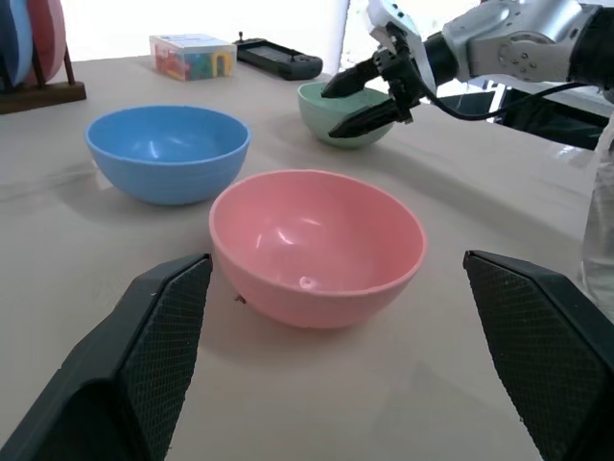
Of the spot at (93, 279) and the green bowl located at (329, 114), the one sitting further away is the green bowl located at (329, 114).
As the crow flies, the spot at (305, 371) to the green bowl located at (329, 114) is 0.315 meters.
Comparing the spot at (513, 198) and the spot at (280, 366), the more distant object is the spot at (513, 198).
In the comparison between the spot at (305, 371) and the spot at (319, 268), the closer to the camera is the spot at (305, 371).
The 3D distance between the spot at (532, 179) and the spot at (280, 366) comes to 0.404 meters.
Looking through the camera, the spot at (532, 179) is about 0.456 meters away.
